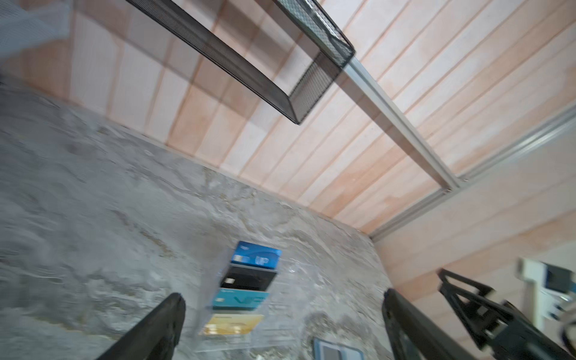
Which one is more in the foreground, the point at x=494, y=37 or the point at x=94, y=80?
Measured from the camera, the closer of the point at x=494, y=37 and the point at x=94, y=80 is the point at x=94, y=80.

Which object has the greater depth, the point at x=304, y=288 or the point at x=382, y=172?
Checking the point at x=304, y=288 against the point at x=382, y=172, the farther from the camera turns out to be the point at x=382, y=172.

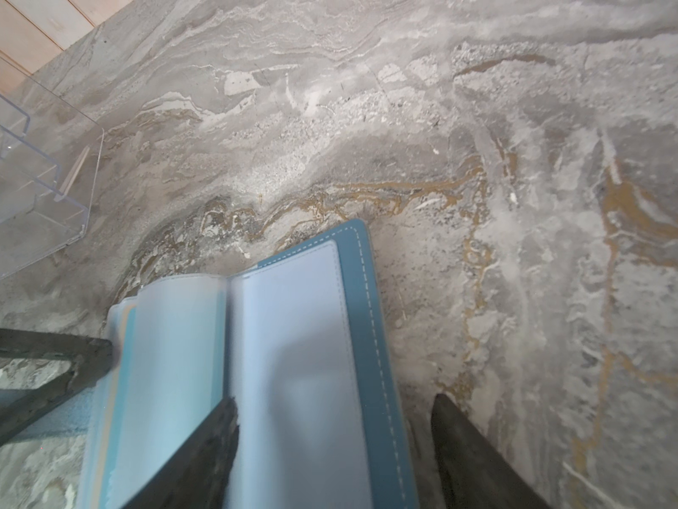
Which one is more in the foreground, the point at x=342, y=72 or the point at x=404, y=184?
Measured from the camera, the closer of the point at x=342, y=72 and the point at x=404, y=184 is the point at x=404, y=184.

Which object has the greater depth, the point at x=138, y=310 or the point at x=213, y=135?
Checking the point at x=138, y=310 against the point at x=213, y=135, the farther from the camera turns out to be the point at x=213, y=135.

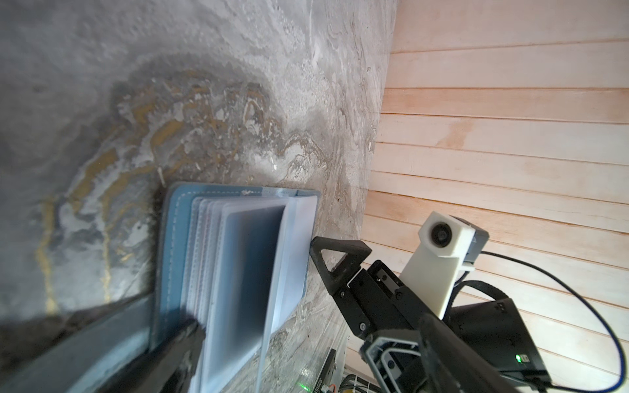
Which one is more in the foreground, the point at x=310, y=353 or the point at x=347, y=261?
Measured from the camera, the closer of the point at x=310, y=353 and the point at x=347, y=261 is the point at x=347, y=261.

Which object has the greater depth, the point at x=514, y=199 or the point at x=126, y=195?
Checking the point at x=514, y=199 against the point at x=126, y=195, the farther from the camera turns out to be the point at x=514, y=199.

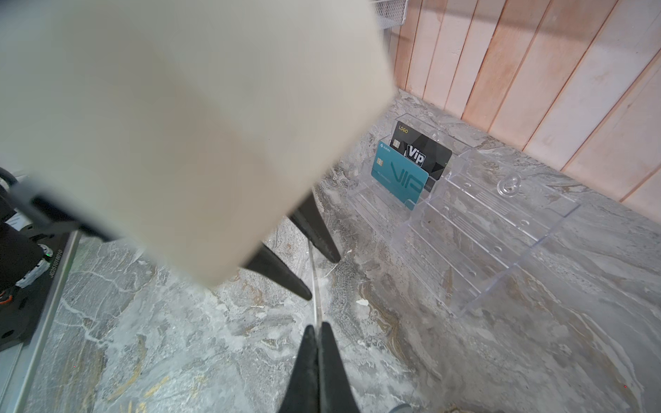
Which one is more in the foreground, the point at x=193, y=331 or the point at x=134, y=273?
Measured from the camera, the closer of the point at x=193, y=331 and the point at x=134, y=273 is the point at x=193, y=331.

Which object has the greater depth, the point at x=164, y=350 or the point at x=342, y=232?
Checking the point at x=164, y=350 against the point at x=342, y=232, the farther from the camera turns out to be the point at x=342, y=232.

